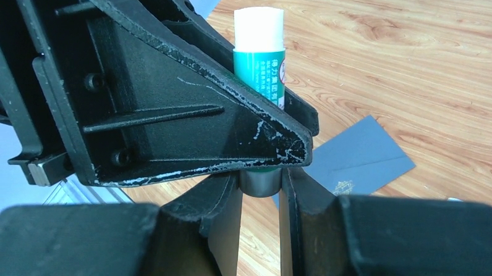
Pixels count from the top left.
What's the fingertip-to-target distance if the target is the small white cap at [259, 20]? Round it.
I estimate 3 inches.

Are my finger tips less than 2 inches off from the green glue stick at [259, 51]? Reply YES or NO.
NO.

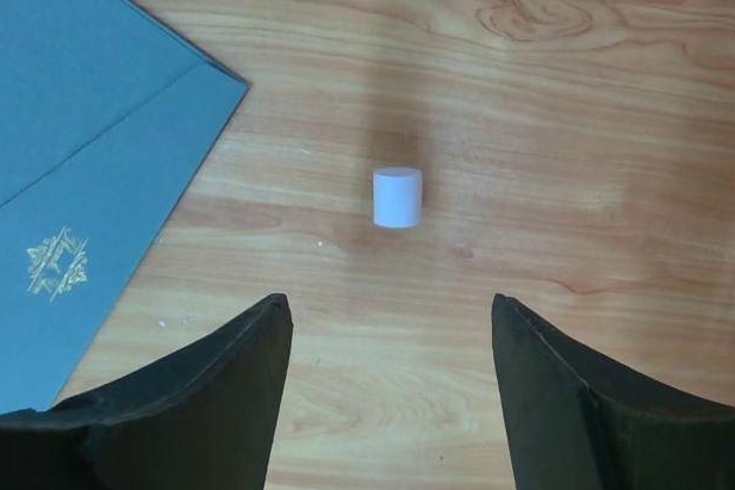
What's the fingertip-to-target distance if the target is the small gold emblem? Round it.
I estimate 6 inches.

Are my finger tips less than 5.4 inches off from the small white cap? Reply YES or NO.
YES.

